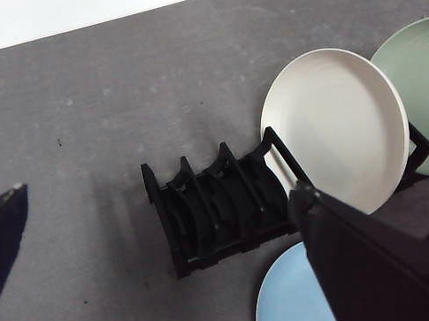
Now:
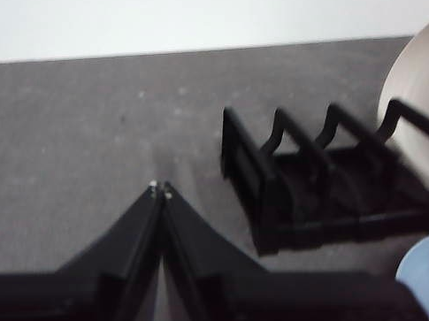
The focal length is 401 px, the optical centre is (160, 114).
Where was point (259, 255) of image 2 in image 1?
[178, 278]
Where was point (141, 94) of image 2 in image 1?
[70, 102]
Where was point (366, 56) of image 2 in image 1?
[266, 10]
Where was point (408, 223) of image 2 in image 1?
[275, 233]
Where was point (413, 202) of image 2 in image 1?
[279, 215]
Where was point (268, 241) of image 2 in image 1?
[182, 271]
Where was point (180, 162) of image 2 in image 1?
[114, 190]
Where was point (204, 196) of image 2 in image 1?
[137, 226]
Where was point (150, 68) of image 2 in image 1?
[72, 58]
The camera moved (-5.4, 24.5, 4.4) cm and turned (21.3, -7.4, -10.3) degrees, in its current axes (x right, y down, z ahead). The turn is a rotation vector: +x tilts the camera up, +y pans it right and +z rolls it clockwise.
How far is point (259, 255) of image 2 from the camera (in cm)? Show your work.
In image 1: (178, 278)
Lens distortion: small
Without the rotation = (178, 278) rotated by (-21.3, 7.4, 10.3) degrees = (189, 504)
Disparity in y = 504 − 255 = 249 px
Pixels from centre = 504 − 114 = 390 px
Depth = (focal length × move down − pixels from centre × move ahead) / disparity = (401 × 24.5 − 390 × 4.4) / 249 = (9824.5 − 1716) / 249 = 8108.5 / 249 = 32.6 cm
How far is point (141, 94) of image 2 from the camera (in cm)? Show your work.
In image 1: (70, 102)
Lens distortion: small
Without the rotation = (70, 102) rotated by (-21.3, 7.4, 10.3) degrees = (110, 242)
Disparity in y = 242 − 94 = 148 px
Pixels from centre = 242 − 114 = 128 px
Depth = (focal length × move down − pixels from centre × move ahead) / disparity = (401 × 24.5 − 128 × 4.4) / 148 = (9824.5 − 563.2) / 148 = 9261.3 / 148 = 62.6 cm
